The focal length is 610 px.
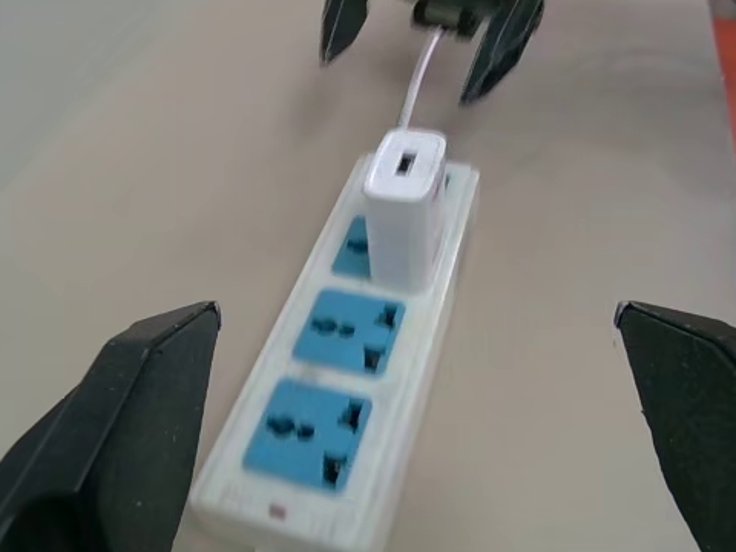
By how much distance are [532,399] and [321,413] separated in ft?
0.277

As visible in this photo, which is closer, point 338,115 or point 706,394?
point 706,394

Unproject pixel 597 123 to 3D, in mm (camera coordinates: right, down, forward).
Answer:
(128, -85, 339)

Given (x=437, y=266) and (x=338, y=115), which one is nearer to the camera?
(x=437, y=266)

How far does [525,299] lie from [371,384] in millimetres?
91

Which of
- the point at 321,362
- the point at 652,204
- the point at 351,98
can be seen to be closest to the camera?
the point at 321,362

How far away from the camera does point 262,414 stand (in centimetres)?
19.7

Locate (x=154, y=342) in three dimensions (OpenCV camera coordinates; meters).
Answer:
(-0.027, 0.009, 0.077)

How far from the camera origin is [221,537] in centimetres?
20.2

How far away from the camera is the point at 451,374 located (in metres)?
0.241

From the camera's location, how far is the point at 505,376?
0.238 metres

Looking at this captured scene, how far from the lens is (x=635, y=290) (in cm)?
26.1

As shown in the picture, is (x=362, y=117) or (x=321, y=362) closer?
(x=321, y=362)

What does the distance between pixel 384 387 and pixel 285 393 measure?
0.033 m

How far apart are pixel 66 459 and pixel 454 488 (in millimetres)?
171

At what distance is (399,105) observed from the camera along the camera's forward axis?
35.9 cm

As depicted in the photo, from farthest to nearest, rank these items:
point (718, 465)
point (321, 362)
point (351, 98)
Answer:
1. point (351, 98)
2. point (321, 362)
3. point (718, 465)

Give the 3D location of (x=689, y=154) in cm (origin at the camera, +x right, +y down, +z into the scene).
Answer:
(16.9, -6.4, 32.0)

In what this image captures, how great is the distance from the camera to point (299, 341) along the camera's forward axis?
216 millimetres

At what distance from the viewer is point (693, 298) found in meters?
0.257

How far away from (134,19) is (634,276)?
409 mm

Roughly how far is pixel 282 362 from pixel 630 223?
0.592ft

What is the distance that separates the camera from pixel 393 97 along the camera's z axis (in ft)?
1.194
